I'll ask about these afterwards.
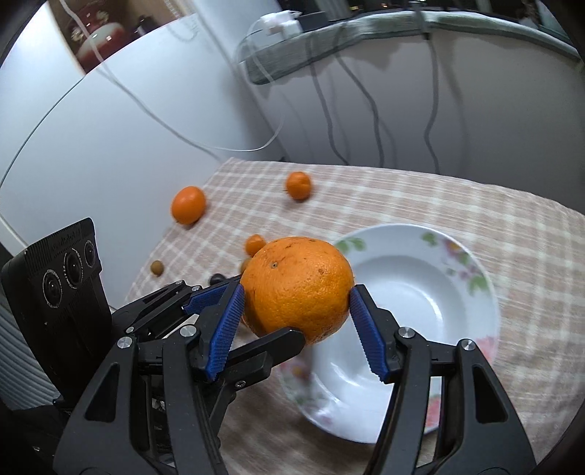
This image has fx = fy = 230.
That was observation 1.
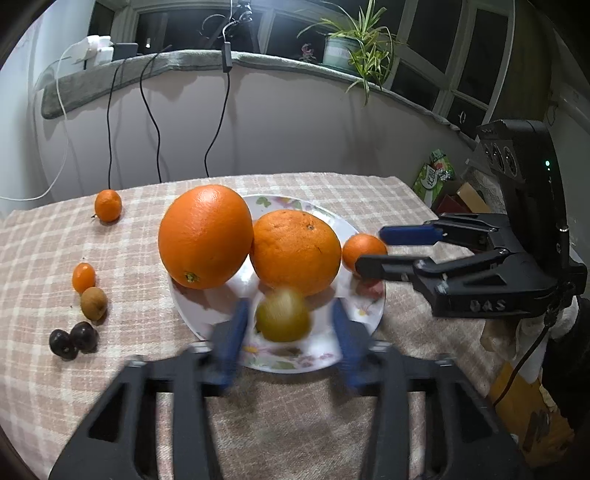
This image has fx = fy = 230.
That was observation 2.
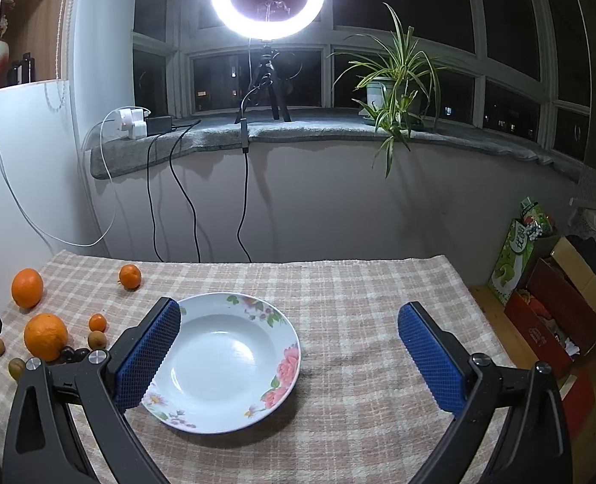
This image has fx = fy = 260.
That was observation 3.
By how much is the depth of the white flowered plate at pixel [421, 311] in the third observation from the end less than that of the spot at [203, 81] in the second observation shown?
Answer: 17.3 centimetres.
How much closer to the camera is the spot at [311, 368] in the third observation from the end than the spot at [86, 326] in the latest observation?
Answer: 11.5 centimetres.
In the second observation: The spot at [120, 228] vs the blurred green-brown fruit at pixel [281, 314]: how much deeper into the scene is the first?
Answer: 10.1 centimetres.
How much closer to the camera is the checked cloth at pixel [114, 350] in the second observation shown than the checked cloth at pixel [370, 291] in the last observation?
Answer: 24.4 centimetres.
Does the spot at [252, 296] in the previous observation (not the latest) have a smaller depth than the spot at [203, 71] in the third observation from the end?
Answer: Yes.
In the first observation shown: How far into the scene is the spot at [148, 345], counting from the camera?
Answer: 6.7 centimetres.
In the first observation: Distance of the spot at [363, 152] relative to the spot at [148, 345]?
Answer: 53.9 centimetres.
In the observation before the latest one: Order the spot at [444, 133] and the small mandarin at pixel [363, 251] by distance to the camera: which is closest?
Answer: The small mandarin at pixel [363, 251].
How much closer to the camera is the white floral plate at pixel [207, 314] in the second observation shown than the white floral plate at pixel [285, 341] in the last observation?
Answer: 11.7 centimetres.
